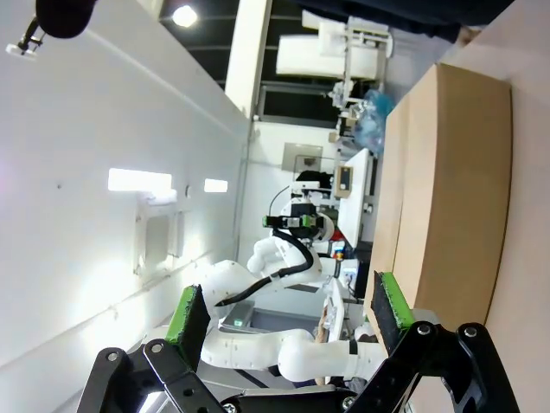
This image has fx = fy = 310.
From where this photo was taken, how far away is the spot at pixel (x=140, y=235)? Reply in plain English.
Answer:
The spot at pixel (x=140, y=235) has a depth from the camera of 322.9 cm.
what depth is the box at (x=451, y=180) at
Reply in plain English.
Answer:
The distance from the camera to the box at (x=451, y=180) is 29.6 cm.
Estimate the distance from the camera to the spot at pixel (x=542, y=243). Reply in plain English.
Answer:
Looking through the camera, the spot at pixel (x=542, y=243) is about 21.3 cm away.
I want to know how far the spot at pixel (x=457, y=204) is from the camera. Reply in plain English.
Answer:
In camera coordinates, the spot at pixel (x=457, y=204) has a depth of 29.6 cm.
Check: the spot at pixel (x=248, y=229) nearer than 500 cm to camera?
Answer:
no
